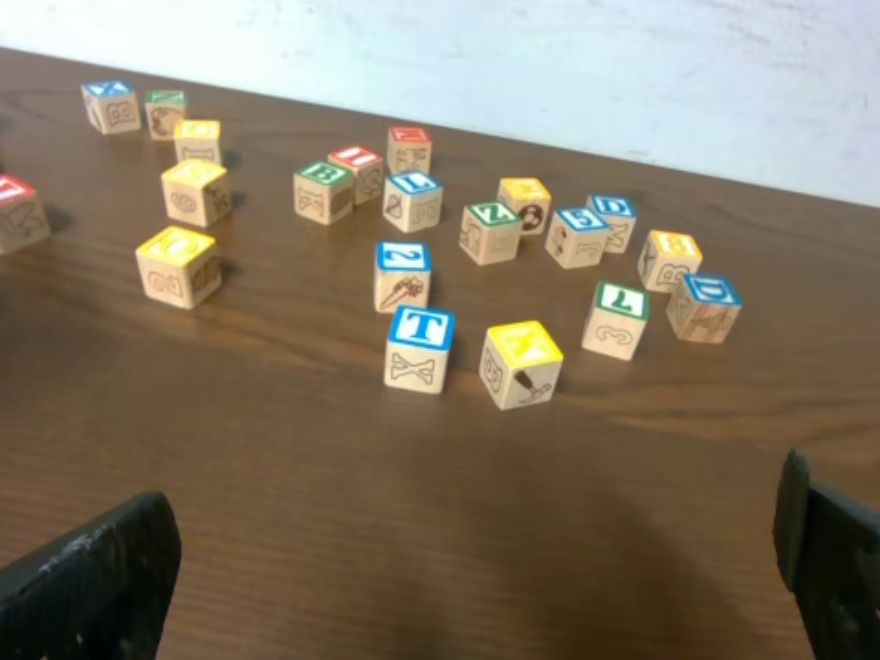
1. teleop here, will the yellow cube at pixel (519, 356) fit between the pads at 20 mm open? Return a boolean.
false
2. Please report the distance between the lens and the yellow cube at pixel (519, 356). (in millimeters) Just the number.
284
